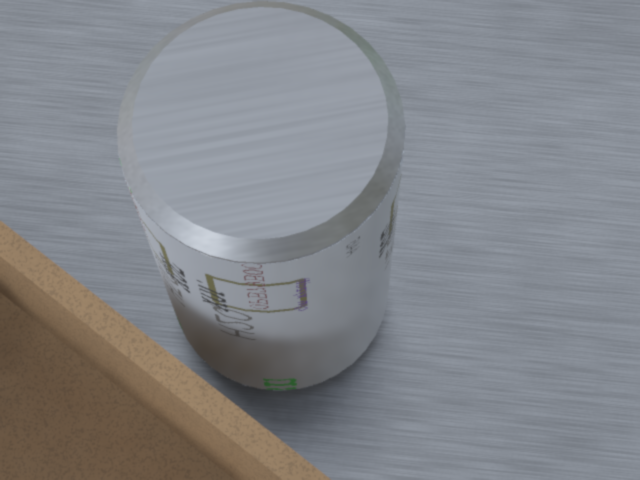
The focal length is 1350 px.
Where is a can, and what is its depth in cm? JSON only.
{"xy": [267, 187], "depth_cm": 30.0}
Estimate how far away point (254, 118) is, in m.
0.306
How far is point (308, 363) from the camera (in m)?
0.381
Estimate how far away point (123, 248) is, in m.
0.426
